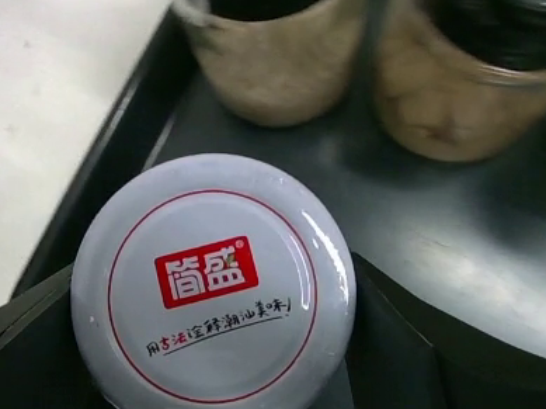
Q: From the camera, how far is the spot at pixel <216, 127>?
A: The camera is 23.3 centimetres from the spot at pixel <216, 127>.
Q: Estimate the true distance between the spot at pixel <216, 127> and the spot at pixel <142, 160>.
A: Somewhere around 3.4 centimetres.
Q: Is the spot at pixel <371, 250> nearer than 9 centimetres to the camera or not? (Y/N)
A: N
